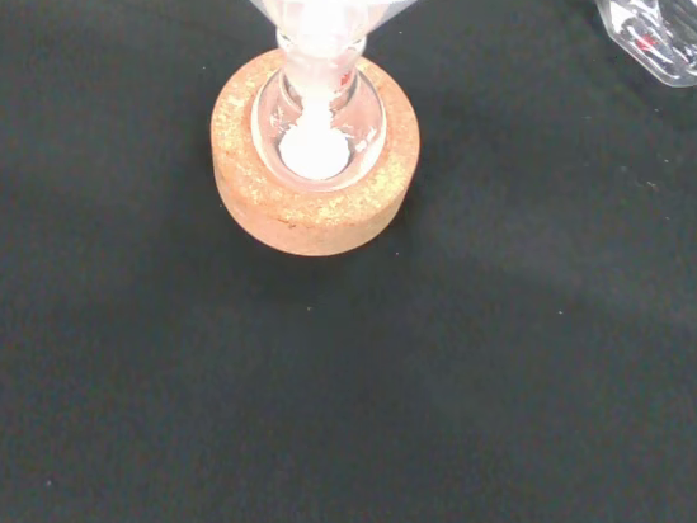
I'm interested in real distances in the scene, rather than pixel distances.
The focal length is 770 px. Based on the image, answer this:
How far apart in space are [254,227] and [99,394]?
80mm

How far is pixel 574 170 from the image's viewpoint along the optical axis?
334 mm

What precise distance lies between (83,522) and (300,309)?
0.10 m

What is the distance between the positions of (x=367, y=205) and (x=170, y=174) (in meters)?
0.08

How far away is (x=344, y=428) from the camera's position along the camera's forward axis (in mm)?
282

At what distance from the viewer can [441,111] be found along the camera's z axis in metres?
0.34

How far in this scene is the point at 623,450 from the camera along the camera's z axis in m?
0.29

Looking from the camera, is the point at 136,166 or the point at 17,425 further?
the point at 136,166

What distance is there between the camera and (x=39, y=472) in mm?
263

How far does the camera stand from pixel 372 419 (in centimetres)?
28.4

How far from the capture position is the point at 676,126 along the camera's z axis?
349mm

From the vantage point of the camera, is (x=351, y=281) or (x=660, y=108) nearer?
(x=351, y=281)

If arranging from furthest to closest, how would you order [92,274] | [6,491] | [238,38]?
[238,38]
[92,274]
[6,491]

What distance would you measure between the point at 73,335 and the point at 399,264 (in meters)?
0.12

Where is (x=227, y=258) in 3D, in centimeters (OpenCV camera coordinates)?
(-4.6, -0.1, 29.8)

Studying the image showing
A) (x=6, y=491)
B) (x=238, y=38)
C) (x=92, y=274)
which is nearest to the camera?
(x=6, y=491)

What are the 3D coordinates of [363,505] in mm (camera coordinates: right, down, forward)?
(5, 85, 273)

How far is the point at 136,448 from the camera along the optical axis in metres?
0.27

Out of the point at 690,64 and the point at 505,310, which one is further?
the point at 690,64

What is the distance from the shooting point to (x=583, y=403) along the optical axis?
297mm

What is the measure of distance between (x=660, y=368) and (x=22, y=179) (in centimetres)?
25.7

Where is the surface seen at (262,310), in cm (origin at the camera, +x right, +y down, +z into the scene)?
(-3.3, 1.8, 29.3)
